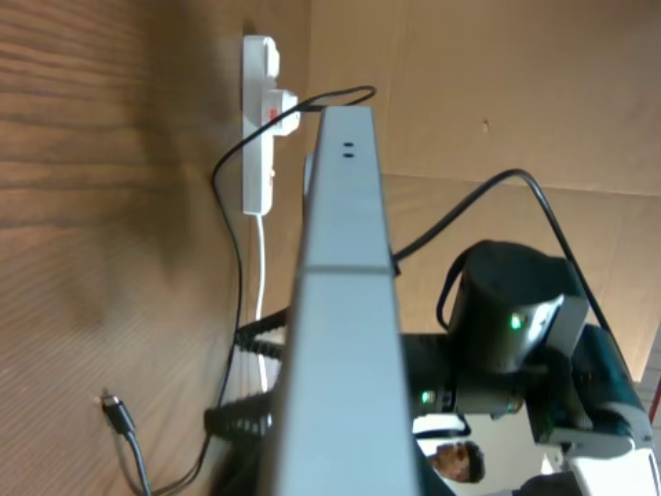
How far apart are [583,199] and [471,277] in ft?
2.58

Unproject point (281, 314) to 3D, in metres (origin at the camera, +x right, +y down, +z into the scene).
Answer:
(-0.039, 0.053, 0.355)

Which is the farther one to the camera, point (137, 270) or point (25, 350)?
point (137, 270)

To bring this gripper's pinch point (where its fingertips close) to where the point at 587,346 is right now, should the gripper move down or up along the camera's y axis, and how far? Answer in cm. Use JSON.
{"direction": "down", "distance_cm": 3.2}

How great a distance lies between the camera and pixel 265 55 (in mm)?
506

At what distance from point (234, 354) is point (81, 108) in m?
0.40

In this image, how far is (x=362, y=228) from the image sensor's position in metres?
0.10

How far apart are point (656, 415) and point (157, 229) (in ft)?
13.10

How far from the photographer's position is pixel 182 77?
1.197 ft

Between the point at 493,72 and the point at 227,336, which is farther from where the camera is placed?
the point at 493,72

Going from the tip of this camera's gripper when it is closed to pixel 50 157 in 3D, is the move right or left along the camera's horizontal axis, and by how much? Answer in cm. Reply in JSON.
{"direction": "left", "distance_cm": 14.1}

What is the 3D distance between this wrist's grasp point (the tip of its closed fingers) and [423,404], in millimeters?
208

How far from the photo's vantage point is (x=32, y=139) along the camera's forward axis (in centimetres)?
21.3

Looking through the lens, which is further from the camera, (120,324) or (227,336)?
(227,336)

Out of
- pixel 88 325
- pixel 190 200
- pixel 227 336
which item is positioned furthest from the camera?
pixel 227 336

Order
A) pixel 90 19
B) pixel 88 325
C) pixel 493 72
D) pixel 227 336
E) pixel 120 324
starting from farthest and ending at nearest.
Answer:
pixel 493 72, pixel 227 336, pixel 120 324, pixel 88 325, pixel 90 19

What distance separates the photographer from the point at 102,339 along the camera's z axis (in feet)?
0.94

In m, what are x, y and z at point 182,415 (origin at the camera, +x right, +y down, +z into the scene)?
(-0.141, 0.160, 0.426)

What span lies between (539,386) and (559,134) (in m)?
0.74

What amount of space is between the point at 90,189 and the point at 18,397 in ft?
0.38

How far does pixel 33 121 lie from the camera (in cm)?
21.3

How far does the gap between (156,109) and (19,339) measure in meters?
0.19

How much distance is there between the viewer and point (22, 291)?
0.706ft

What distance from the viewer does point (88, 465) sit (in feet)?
0.92

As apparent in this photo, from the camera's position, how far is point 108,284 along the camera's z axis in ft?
0.94

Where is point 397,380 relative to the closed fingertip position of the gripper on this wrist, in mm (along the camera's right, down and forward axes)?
(11, -13, -26)

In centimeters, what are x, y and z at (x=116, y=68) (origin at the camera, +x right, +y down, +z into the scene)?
(-13.1, -11.0, 27.4)
